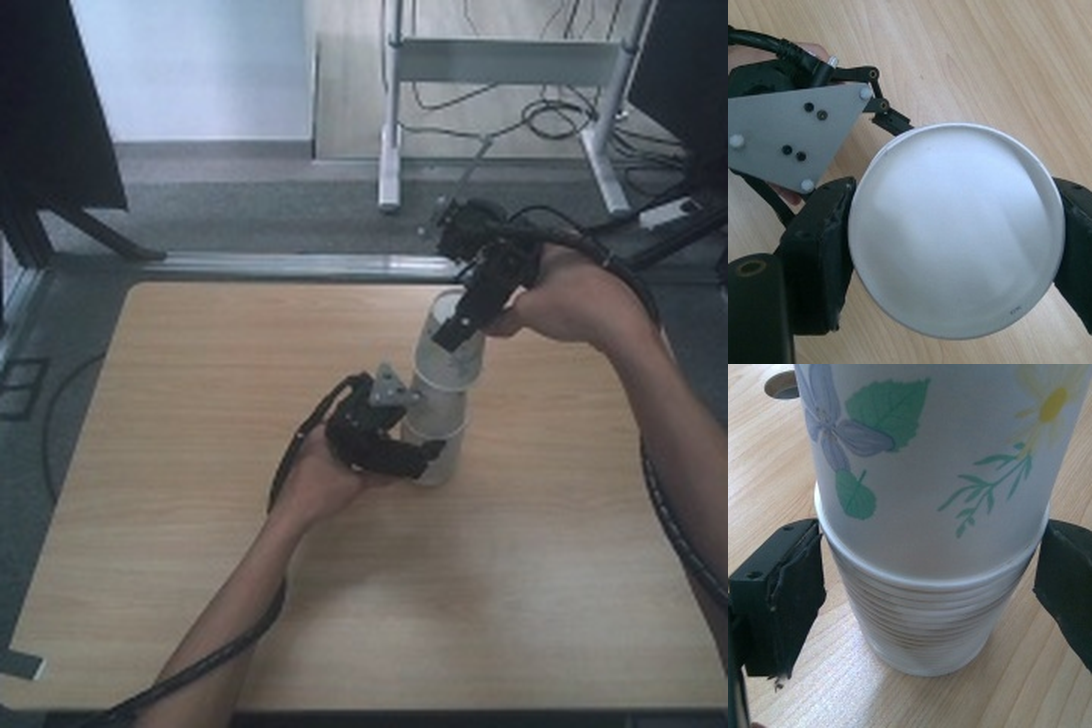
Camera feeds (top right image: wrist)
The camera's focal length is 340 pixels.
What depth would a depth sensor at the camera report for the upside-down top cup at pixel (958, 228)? Maybe 8.8 centimetres.
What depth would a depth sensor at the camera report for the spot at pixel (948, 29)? Maybe 36.6 centimetres.
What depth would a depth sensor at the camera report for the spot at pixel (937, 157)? Maybe 8.8 centimetres.
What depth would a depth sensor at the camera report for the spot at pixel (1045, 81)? Maybe 36.6 centimetres.
